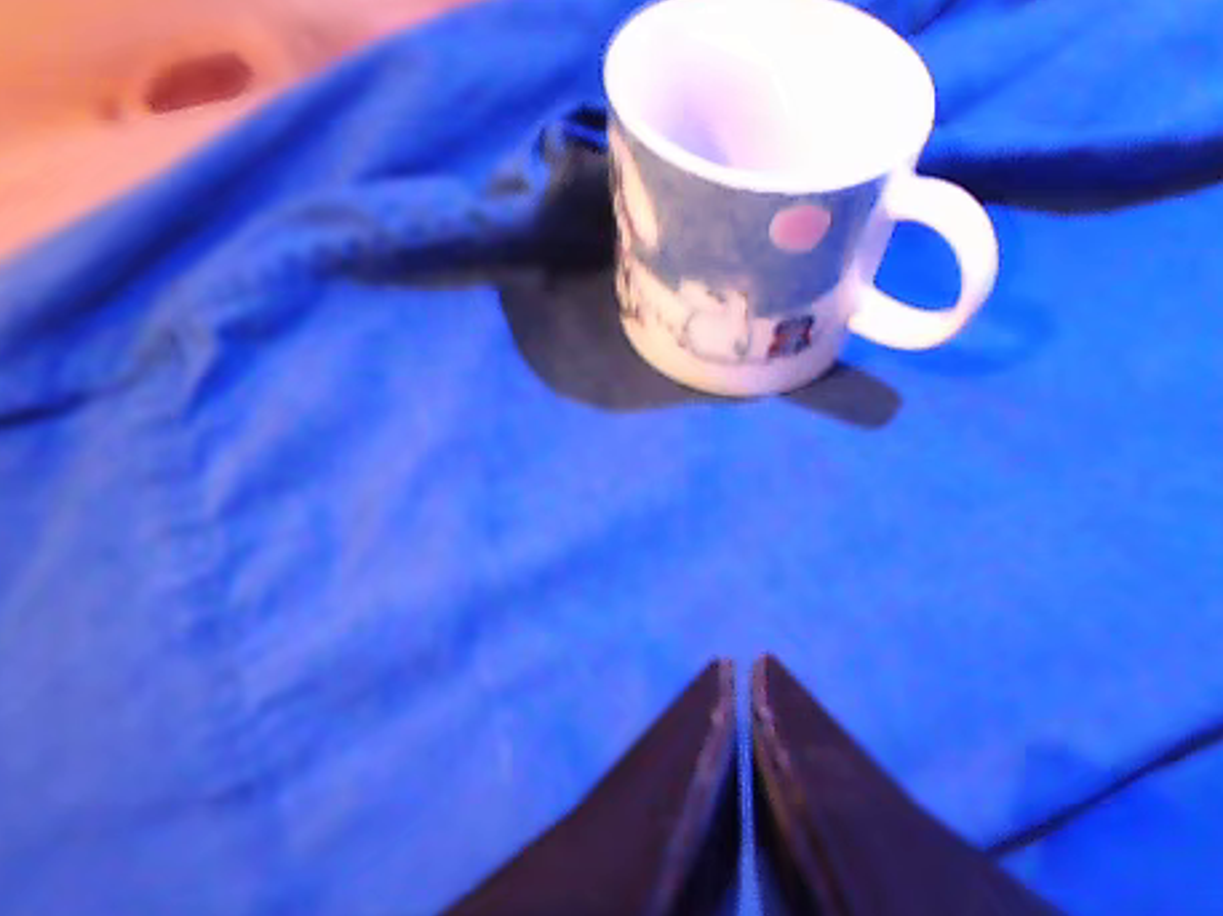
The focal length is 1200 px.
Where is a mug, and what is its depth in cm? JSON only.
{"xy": [770, 126], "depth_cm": 33.5}
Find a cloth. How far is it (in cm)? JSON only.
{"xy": [284, 538], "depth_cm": 29.1}
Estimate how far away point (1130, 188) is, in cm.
39.6
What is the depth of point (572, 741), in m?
0.267
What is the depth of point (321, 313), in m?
0.328
